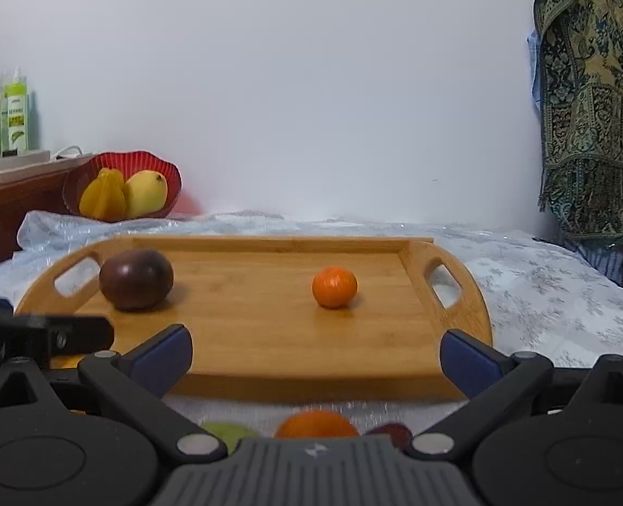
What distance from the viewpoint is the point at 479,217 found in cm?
76.8

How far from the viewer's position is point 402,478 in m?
0.050

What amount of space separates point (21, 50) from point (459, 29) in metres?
1.029

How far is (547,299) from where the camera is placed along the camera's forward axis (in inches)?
13.93

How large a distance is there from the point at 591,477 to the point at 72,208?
71.0 cm

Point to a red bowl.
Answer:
[159,169]

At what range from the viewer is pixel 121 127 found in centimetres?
76.9

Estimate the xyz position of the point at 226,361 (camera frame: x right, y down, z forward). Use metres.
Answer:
(-0.057, 0.073, 0.260)

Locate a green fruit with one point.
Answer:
(225, 431)

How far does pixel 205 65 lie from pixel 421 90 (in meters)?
0.427

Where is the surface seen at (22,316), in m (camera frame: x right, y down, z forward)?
(-0.113, 0.026, 0.126)

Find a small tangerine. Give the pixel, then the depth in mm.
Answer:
[335,287], 321 mm

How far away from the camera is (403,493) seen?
1.87 inches

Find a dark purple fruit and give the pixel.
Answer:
(136, 286)

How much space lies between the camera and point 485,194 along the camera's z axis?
75.2cm

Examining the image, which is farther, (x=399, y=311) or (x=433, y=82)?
(x=433, y=82)

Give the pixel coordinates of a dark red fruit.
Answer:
[389,431]

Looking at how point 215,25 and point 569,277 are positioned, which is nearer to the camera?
point 569,277

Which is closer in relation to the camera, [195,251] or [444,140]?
[195,251]

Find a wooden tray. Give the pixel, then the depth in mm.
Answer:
[267,341], 285 mm

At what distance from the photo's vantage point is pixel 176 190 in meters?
0.673

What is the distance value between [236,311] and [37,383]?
10.22 inches

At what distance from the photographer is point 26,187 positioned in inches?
21.09
